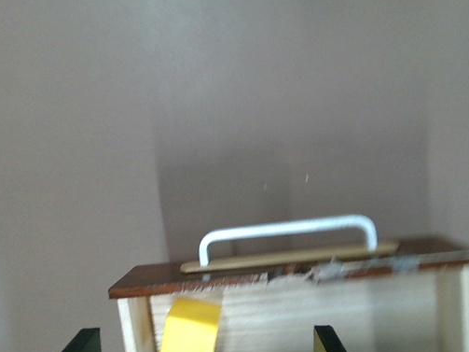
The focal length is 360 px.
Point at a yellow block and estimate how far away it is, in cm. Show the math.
Location: (190, 329)
Edge pixels: (164, 330), (216, 339)
Size in the image = √((216 - 164)² + (339 - 330)²) = 53 px
Actual size ≈ 4.9 cm
Distance = focal length × actual size / size in the image = 360 × 4.9 / 53 = 33.3 cm
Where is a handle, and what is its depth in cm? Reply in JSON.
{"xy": [348, 221], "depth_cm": 32.9}
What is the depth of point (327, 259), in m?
0.320
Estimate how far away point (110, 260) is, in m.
0.497
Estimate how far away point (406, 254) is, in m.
0.310
